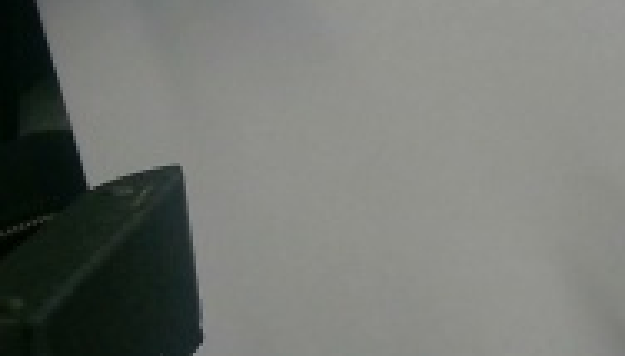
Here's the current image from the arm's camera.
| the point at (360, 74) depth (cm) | 24.6 |
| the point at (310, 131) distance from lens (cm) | 24.3 |
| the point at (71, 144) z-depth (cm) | 32.2 |
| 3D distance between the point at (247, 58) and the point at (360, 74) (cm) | 5.4 |
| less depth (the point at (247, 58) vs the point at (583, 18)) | point at (583, 18) |
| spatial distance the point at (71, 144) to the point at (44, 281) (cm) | 25.8 |
